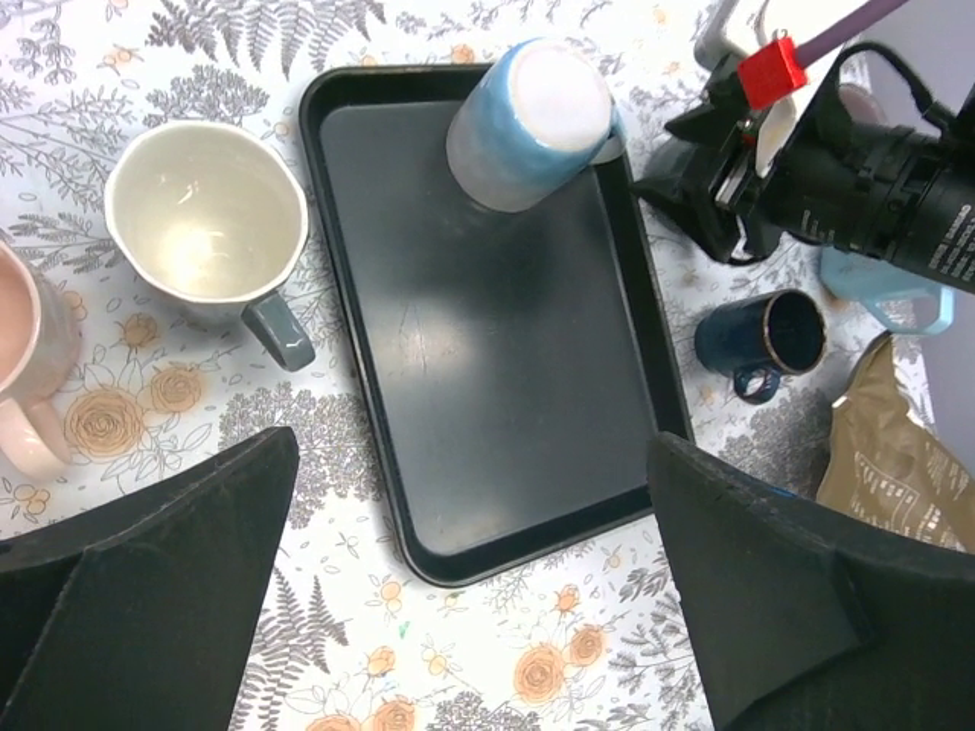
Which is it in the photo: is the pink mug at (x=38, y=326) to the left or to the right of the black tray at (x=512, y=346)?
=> left
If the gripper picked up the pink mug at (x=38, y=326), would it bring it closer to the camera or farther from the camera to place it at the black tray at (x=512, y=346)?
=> farther
